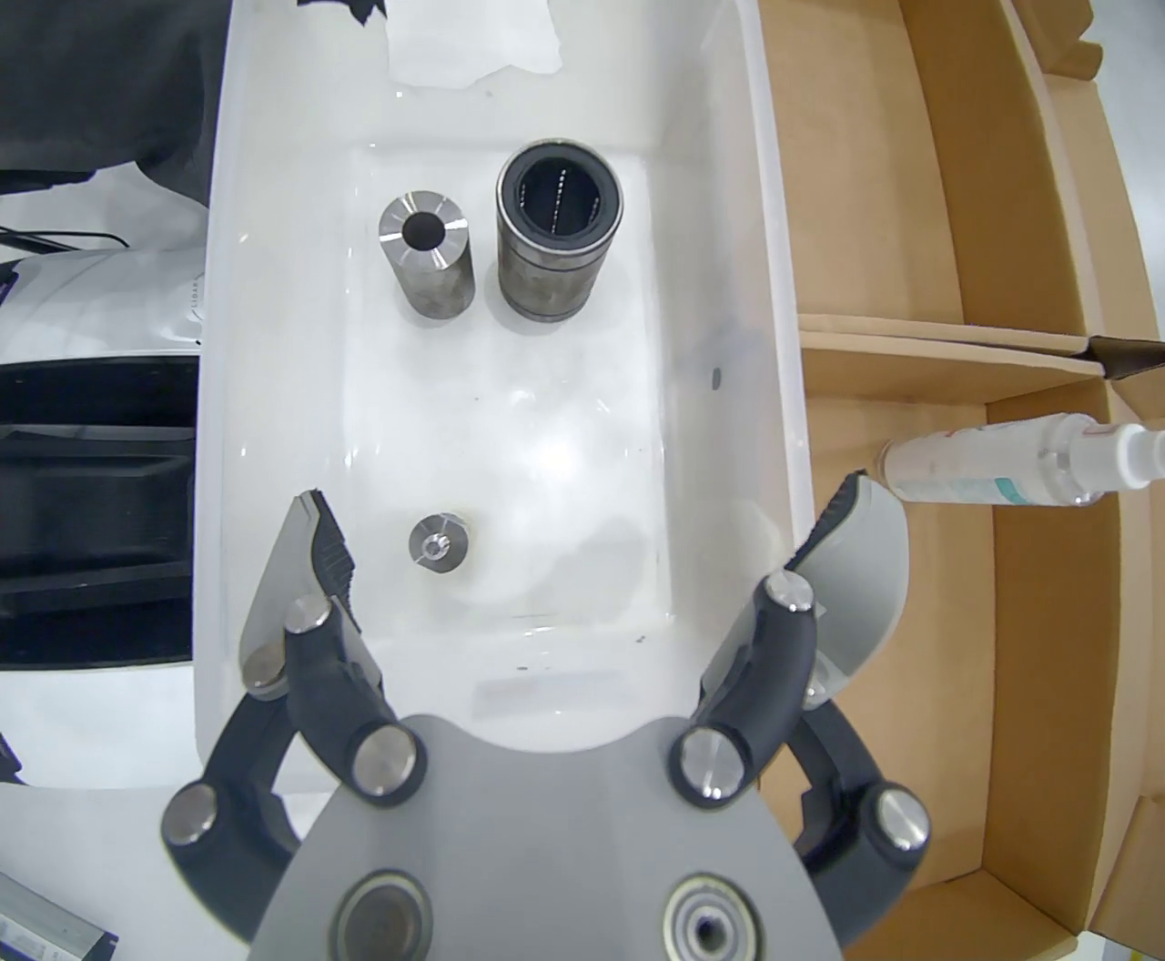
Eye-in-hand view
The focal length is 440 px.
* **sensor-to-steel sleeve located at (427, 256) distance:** 185 millimetres
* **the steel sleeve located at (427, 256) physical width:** 37 millimetres
